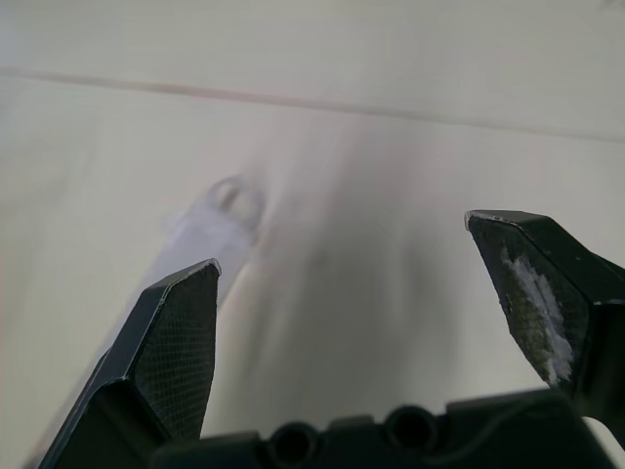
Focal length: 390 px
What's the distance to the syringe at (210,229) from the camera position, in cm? 20.2 cm
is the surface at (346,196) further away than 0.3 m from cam no
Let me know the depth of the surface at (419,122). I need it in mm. 246 mm
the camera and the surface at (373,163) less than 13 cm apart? no
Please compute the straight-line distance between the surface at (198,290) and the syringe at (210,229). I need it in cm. 11.5 cm
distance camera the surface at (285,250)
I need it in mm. 196 mm
